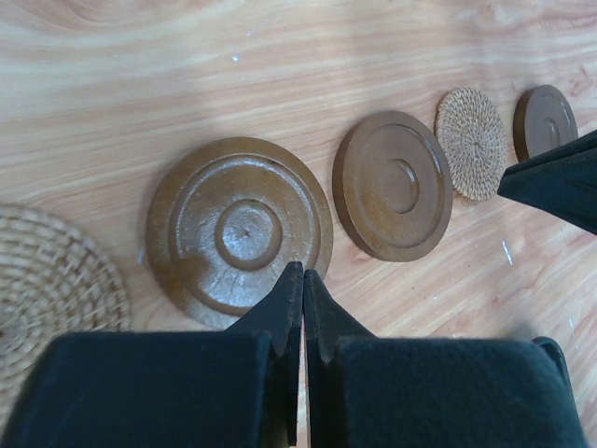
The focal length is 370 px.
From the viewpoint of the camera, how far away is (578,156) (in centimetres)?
19.7

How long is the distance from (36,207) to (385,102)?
23.0cm

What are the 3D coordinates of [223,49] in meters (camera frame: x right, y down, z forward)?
(-0.047, -0.104, 0.211)

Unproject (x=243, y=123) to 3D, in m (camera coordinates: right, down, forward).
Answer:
(-0.036, -0.061, 0.216)

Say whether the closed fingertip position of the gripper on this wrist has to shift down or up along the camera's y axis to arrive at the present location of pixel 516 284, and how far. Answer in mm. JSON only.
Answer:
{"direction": "down", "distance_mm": 37}

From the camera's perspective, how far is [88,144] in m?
0.17

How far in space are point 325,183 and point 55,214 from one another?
0.498ft

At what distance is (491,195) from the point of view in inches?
12.79

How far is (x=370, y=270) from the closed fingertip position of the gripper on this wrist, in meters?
0.12

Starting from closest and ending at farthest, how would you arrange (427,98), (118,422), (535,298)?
(118,422)
(427,98)
(535,298)

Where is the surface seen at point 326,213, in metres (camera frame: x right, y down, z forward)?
(0.014, -0.009, 0.230)

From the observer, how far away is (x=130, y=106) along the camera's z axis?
0.18 meters

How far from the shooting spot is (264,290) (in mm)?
210

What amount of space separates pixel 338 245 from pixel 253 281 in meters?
0.07

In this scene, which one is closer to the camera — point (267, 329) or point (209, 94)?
point (267, 329)

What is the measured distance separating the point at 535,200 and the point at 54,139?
0.862 feet

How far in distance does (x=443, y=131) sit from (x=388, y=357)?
300 mm

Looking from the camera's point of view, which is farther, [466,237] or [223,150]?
[466,237]

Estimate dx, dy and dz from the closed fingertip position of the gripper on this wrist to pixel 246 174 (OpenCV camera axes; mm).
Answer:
(-32, -48, 57)

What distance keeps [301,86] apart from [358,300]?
14.9 centimetres

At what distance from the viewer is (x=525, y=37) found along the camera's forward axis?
1.239ft

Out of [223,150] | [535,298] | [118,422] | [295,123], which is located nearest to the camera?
[118,422]

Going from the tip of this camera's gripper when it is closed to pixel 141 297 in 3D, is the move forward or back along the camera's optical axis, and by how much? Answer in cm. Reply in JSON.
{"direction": "forward", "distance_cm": 3.5}

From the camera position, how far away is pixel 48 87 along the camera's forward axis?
16.7 cm

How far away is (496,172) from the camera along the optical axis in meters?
0.33

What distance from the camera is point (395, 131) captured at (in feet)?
0.87

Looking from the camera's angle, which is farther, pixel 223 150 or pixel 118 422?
pixel 223 150
